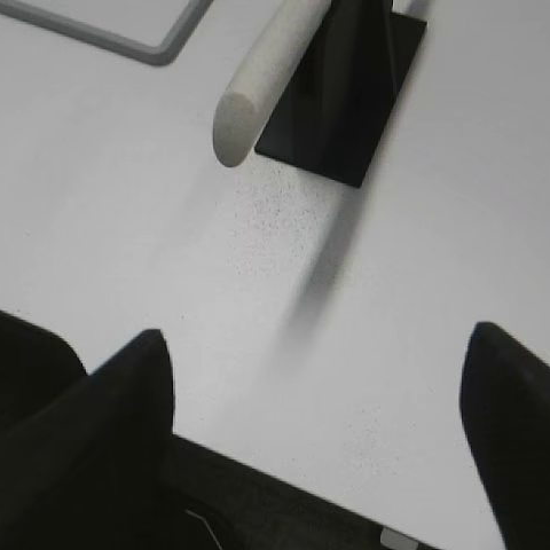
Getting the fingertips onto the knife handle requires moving 21mm to the left, 44mm up and 138mm forward.
